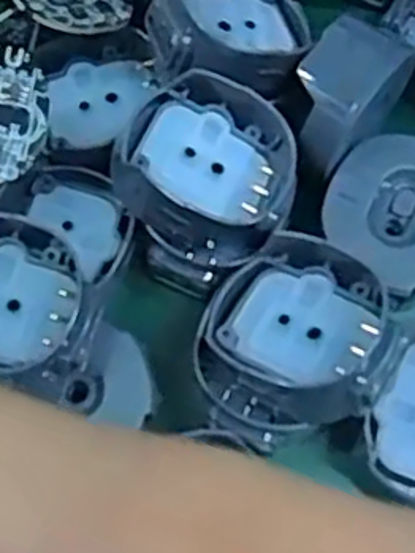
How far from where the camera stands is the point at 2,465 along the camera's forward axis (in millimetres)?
79

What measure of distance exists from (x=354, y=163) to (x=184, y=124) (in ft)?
0.097

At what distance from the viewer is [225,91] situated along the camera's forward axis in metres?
0.157

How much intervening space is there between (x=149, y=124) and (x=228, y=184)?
0.017 m

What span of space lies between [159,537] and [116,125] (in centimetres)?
10.9

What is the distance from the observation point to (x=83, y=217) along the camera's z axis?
162 millimetres

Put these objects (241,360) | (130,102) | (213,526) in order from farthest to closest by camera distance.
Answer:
1. (130,102)
2. (241,360)
3. (213,526)

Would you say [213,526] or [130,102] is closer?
[213,526]

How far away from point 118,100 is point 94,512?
109 millimetres

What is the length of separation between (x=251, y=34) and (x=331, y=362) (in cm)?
6.1

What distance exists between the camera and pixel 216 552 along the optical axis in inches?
2.73

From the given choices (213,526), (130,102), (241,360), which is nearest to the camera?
(213,526)

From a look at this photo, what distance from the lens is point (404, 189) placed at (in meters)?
0.159

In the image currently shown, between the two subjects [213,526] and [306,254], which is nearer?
[213,526]

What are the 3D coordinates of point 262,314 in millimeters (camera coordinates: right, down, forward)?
(8, 6, 147)

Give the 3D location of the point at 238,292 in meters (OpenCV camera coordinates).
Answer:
(0.005, 0.002, 0.150)

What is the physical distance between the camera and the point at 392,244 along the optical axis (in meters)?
0.155

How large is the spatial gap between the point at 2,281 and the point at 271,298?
0.139ft

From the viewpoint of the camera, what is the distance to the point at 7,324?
0.458ft

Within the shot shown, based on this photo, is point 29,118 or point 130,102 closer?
point 29,118

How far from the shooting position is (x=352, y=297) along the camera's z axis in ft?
0.476

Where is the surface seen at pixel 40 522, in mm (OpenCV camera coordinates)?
(-14, 20, 75)

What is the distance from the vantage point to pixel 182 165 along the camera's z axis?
0.152m
